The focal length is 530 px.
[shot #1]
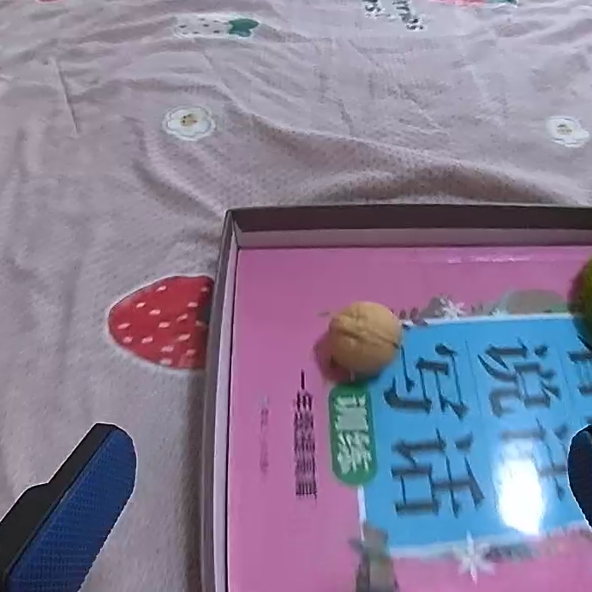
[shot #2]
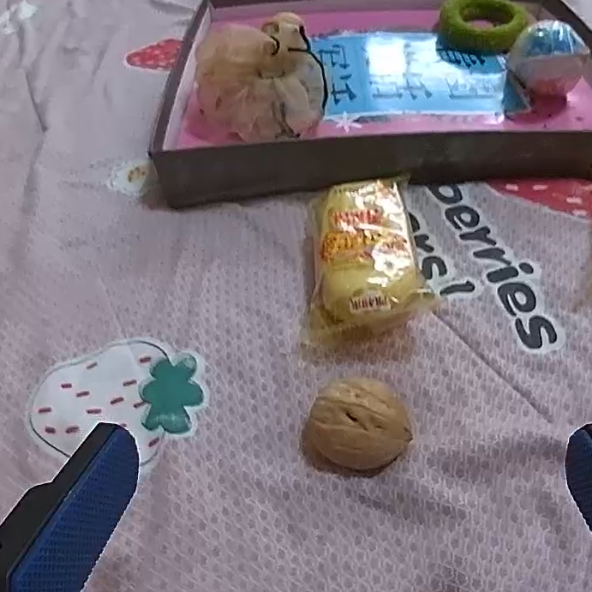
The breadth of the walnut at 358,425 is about 4 centimeters.
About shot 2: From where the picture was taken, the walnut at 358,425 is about 17 centimeters away.
